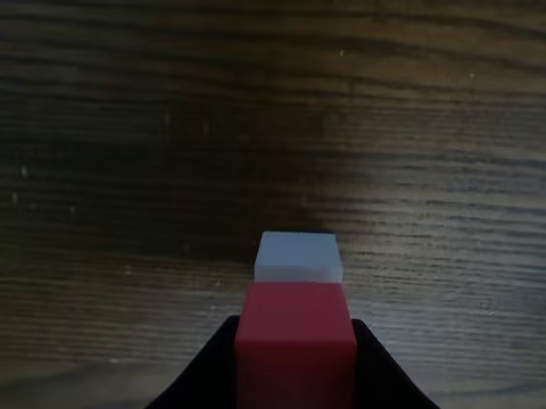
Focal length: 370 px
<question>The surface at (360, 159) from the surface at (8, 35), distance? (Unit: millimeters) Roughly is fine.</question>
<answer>About 119 mm.</answer>
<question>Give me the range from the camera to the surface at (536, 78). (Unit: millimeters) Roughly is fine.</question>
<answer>About 112 mm.</answer>
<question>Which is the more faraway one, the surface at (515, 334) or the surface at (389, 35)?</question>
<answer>The surface at (515, 334).</answer>
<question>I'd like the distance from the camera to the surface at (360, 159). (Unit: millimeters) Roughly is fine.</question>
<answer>About 123 mm.</answer>
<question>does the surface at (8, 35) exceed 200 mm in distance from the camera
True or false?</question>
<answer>False.</answer>
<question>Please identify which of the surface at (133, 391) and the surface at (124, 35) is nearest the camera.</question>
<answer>The surface at (124, 35).</answer>
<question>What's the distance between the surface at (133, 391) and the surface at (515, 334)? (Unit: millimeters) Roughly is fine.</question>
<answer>About 156 mm.</answer>
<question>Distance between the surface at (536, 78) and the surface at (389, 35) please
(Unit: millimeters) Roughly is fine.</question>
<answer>About 49 mm.</answer>
